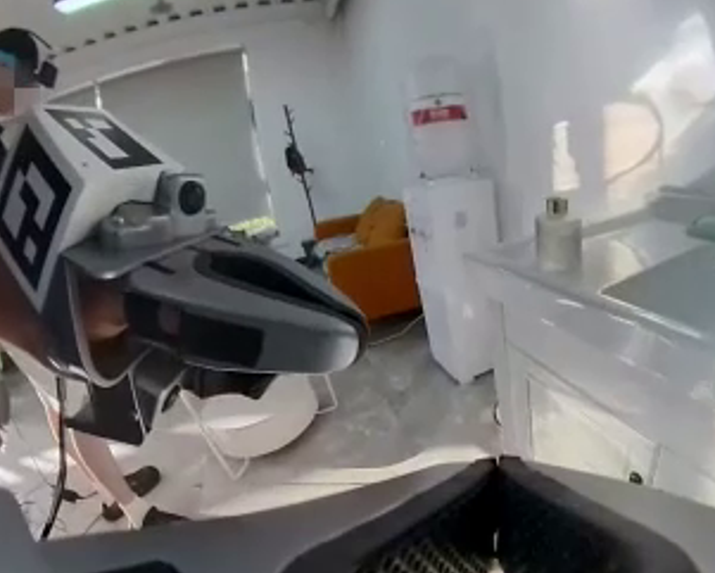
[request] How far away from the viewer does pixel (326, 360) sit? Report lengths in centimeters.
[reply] 16.5 cm
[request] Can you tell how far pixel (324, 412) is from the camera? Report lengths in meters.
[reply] 1.585 m
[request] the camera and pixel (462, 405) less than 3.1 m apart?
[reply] yes
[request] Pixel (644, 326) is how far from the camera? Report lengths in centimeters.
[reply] 21.8 cm
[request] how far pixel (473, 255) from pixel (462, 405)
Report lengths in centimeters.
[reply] 103.6 cm
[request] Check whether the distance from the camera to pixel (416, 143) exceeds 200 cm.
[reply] no
